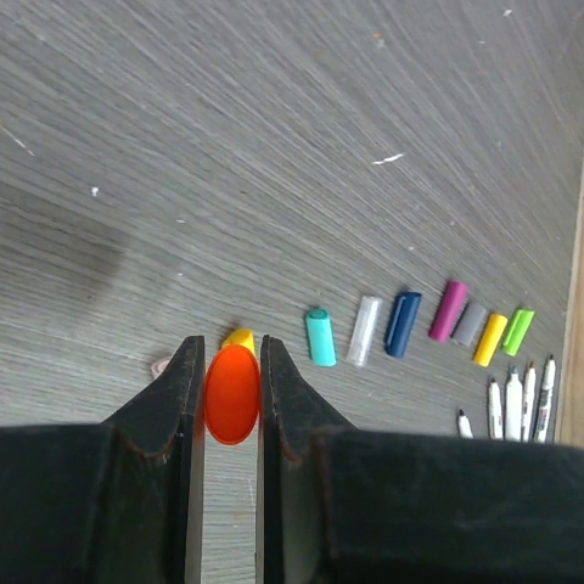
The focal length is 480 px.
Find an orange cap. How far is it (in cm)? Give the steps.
Position in the image: (232, 371)
Opposite edges: (232, 344), (232, 444)
Apparent span = 444 - 344 = 100 px
Physical span ~ 2.6 cm
Depth = focal length * physical span / apparent span = 480 * 2.6 / 100 = 12.5 cm
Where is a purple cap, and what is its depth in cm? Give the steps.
Position in the image: (455, 295)
Opposite edges: (438, 340), (459, 283)
Apparent span = sqrt((459 - 438)**2 + (340 - 283)**2) = 61 px
Physical span ~ 4.1 cm
Depth = focal length * physical span / apparent span = 480 * 4.1 / 61 = 32.3 cm
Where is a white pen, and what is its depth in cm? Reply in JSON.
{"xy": [546, 389], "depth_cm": 48.8}
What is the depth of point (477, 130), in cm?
29.2
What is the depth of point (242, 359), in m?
0.128
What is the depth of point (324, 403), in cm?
9.4
